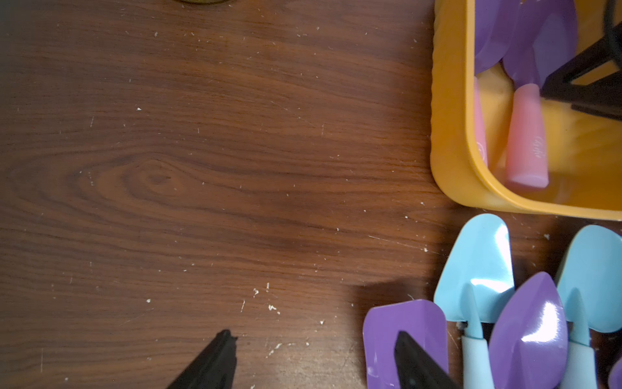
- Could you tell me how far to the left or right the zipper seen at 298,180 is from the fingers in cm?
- The camera can't see the zipper from here.
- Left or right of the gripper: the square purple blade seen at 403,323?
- The square purple blade seen at 403,323? right.
